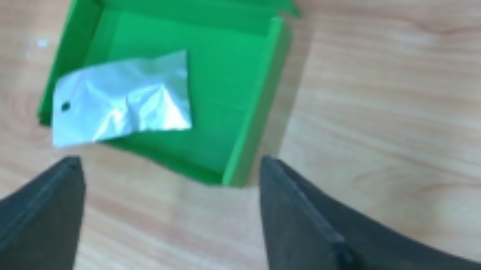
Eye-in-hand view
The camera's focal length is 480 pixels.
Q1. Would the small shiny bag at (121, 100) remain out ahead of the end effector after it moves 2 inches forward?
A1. Yes

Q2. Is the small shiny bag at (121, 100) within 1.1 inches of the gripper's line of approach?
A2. No

